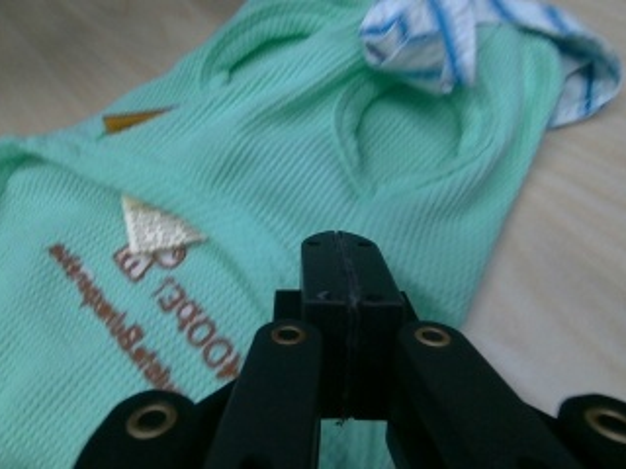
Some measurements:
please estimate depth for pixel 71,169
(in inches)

6.0 inches

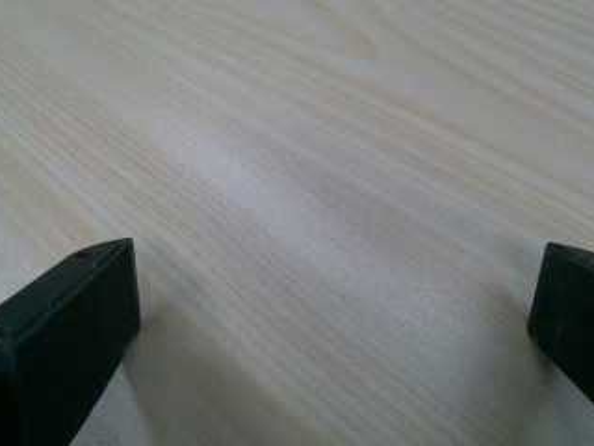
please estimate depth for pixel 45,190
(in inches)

4.5 inches

